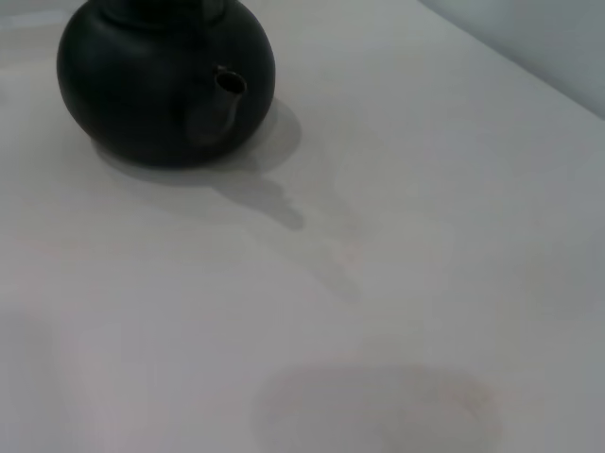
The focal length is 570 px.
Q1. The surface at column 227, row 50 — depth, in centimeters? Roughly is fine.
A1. ~32 centimeters

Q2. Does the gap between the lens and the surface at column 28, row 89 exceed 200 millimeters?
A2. yep

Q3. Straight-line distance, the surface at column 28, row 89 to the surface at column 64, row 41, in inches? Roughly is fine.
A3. ~4 inches

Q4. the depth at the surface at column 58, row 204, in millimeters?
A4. ~327 millimeters

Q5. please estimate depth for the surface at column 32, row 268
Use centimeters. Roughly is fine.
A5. ~29 centimeters

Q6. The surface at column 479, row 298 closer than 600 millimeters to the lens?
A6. yep

